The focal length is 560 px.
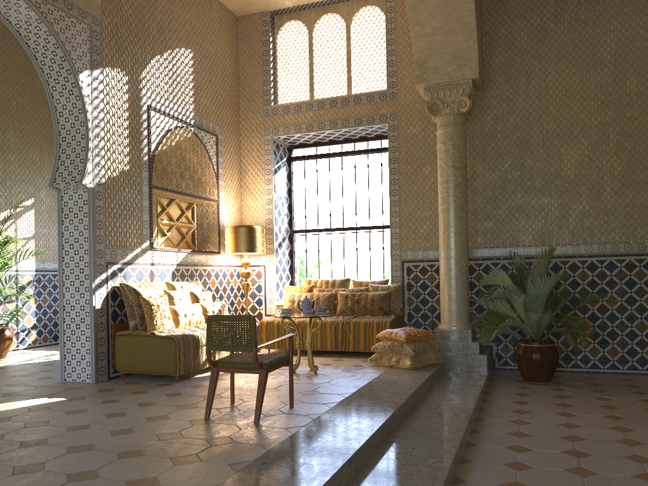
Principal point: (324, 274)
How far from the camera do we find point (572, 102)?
11064mm

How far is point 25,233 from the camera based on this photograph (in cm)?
1378

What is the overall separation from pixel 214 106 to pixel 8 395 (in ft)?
24.1

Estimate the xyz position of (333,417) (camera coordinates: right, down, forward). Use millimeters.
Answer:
(113, 1649, 6460)

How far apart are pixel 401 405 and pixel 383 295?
15.8 ft

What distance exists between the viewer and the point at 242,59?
535 inches

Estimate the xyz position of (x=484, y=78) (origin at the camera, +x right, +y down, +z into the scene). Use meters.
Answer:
(3.34, -4.06, 11.65)

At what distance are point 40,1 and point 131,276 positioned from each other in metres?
4.39

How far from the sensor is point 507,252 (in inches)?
453

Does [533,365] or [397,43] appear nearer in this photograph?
[533,365]

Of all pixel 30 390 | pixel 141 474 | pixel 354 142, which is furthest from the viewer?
pixel 354 142

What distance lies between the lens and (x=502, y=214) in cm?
1153

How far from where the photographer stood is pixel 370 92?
1245cm

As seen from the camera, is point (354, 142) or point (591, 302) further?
point (354, 142)

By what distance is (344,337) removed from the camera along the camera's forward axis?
37.0 ft

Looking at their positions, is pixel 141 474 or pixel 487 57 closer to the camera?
pixel 141 474

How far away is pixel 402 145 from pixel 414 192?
1.06 metres

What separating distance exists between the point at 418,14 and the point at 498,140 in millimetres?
2994

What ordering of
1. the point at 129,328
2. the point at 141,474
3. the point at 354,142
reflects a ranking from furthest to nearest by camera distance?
1. the point at 354,142
2. the point at 129,328
3. the point at 141,474

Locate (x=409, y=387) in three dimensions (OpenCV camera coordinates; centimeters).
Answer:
(123, 164, 810)

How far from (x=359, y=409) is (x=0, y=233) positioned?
10507 millimetres

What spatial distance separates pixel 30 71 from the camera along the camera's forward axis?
551 inches

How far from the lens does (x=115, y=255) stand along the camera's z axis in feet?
30.9
